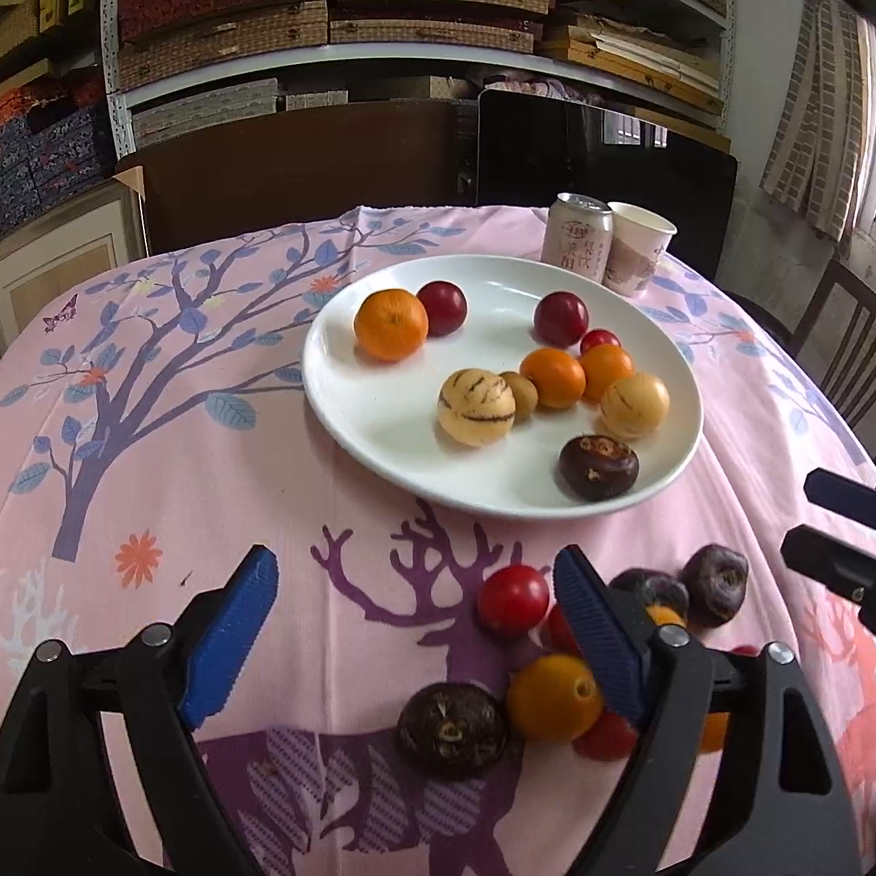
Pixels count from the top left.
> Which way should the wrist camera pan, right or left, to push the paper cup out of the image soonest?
Left
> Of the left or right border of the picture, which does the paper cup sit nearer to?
Right
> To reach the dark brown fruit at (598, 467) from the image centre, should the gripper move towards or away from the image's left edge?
Away from
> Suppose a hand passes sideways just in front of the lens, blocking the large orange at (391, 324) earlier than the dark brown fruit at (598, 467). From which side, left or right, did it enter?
Left
